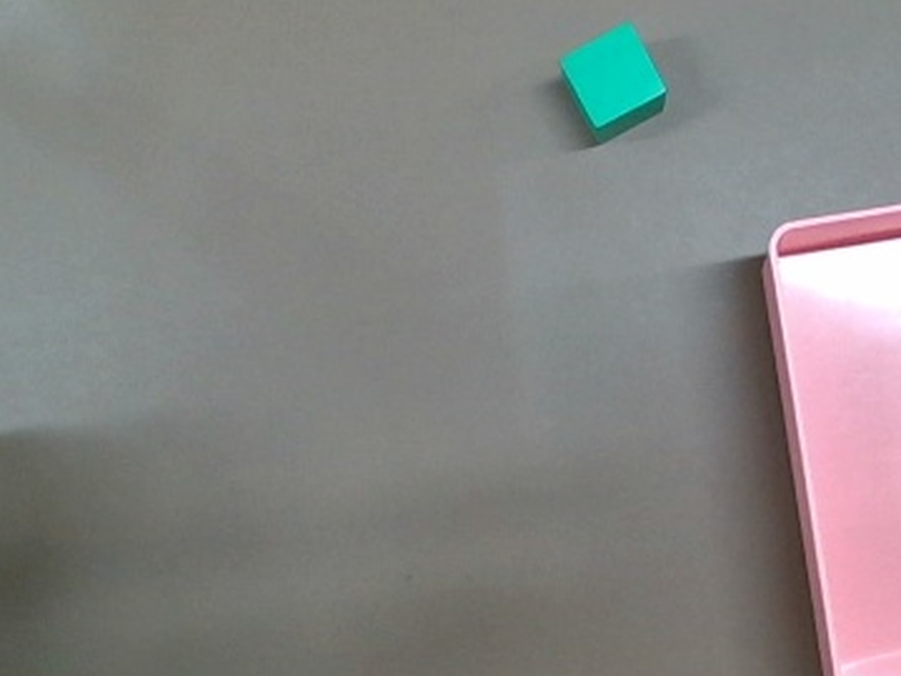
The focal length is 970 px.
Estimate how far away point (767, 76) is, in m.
0.625
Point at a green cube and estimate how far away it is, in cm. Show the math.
Pixel: (614, 78)
Opposite edges: (592, 40), (637, 124)
Size in pixels = √((637 − 592)² + (124 − 40)²) = 95 px
Physical size ≈ 5.8 cm
Distance = focal length × physical size / size in pixels = 970 × 5.8 / 95 = 59.2 cm
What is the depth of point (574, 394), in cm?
64.3
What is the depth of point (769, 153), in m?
0.628
